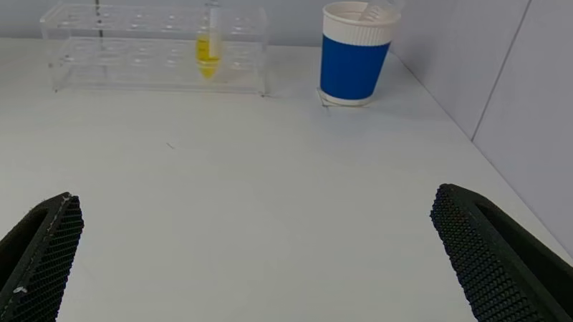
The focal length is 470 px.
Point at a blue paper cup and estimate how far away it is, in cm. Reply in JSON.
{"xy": [356, 38], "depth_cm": 45.3}
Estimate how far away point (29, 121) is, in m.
0.455
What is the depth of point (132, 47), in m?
0.587
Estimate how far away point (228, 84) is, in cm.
52.5
